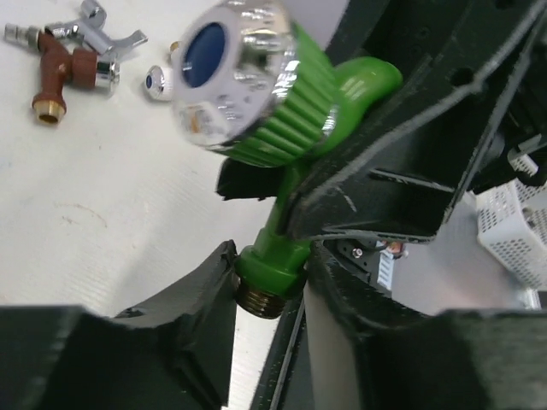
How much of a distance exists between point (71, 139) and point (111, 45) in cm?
12.3

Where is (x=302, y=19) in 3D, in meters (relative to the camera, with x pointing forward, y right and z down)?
(0.637, 0.051, -0.366)

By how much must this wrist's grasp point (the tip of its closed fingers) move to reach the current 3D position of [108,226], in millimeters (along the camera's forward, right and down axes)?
(164, -156, -2)

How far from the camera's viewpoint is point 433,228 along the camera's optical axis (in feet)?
0.459

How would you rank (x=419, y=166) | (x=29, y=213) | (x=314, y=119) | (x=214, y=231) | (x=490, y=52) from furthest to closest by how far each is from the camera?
1. (x=214, y=231)
2. (x=29, y=213)
3. (x=419, y=166)
4. (x=490, y=52)
5. (x=314, y=119)

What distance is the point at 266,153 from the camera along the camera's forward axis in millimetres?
90

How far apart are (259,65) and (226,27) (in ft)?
0.041

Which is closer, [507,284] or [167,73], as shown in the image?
[167,73]

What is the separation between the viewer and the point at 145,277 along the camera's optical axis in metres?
0.314

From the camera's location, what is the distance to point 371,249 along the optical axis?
0.500 metres

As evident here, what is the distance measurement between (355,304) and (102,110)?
373 mm

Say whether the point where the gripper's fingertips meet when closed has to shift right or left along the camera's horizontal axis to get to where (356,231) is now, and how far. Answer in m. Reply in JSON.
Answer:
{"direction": "right", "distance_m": 0.031}

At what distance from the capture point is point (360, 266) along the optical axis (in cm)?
47.2

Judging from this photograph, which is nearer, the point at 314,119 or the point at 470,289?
the point at 314,119

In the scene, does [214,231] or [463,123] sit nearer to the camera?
[463,123]

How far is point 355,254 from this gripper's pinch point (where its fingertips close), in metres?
0.346

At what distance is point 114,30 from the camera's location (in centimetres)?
41.6

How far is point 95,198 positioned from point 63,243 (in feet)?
0.168

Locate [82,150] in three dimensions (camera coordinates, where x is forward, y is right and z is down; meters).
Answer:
(0.330, -0.192, -0.059)

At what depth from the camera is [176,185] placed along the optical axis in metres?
0.373

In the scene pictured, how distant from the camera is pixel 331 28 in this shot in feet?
2.089

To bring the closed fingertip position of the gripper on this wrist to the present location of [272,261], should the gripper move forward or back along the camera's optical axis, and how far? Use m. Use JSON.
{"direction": "back", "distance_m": 0.032}

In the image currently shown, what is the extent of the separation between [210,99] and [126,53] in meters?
0.387

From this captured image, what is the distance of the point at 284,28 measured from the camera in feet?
0.249

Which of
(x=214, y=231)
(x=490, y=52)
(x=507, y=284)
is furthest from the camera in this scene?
(x=507, y=284)

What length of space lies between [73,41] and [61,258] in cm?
24.2

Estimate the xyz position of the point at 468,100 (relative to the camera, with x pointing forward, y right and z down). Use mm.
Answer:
(129, 75, -43)
